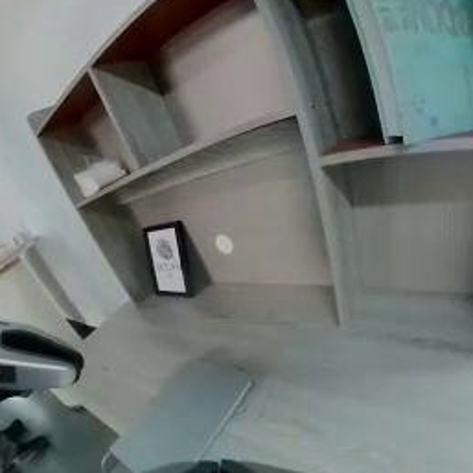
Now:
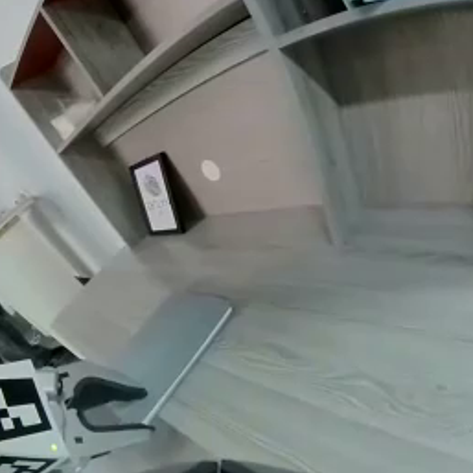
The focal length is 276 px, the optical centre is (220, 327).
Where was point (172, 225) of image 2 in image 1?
[180, 288]
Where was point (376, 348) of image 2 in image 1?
[383, 425]
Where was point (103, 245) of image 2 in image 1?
[107, 298]
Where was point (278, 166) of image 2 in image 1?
[290, 249]
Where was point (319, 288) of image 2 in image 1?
[330, 368]
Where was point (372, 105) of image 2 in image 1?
[381, 208]
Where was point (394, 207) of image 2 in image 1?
[391, 293]
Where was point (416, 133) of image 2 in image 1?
[416, 234]
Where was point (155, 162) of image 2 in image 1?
[171, 229]
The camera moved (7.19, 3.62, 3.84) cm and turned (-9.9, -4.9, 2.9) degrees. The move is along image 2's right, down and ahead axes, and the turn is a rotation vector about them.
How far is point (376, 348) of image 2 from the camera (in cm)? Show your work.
Same point in image 1: (383, 425)
Lens distortion: too large to triangulate
Depth ≈ 26.2 cm
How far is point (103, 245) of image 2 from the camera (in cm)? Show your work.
Same point in image 1: (107, 298)
Lens distortion: too large to triangulate
Depth ≈ 126.0 cm
